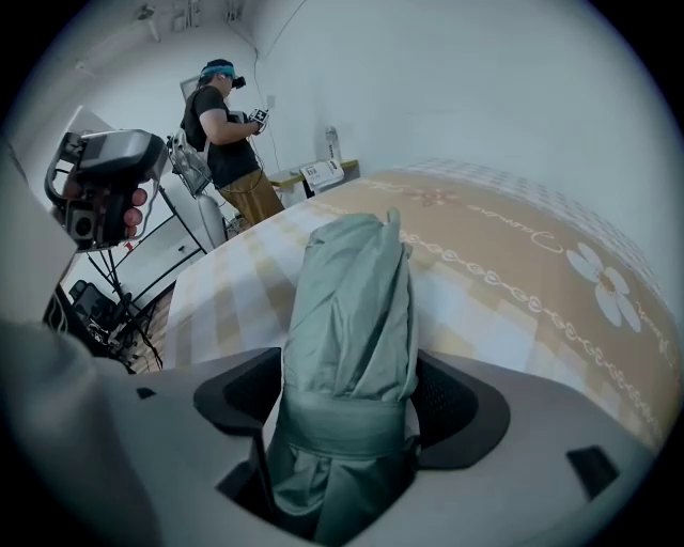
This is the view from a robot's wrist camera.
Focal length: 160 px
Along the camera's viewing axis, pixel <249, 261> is 0.23 m out.
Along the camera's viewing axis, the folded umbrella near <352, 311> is 0.08 m out.
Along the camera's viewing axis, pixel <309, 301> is 0.09 m out.
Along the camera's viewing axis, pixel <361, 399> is 0.07 m out.
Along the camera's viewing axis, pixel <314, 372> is 0.07 m out.
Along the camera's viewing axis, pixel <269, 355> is 0.09 m out.
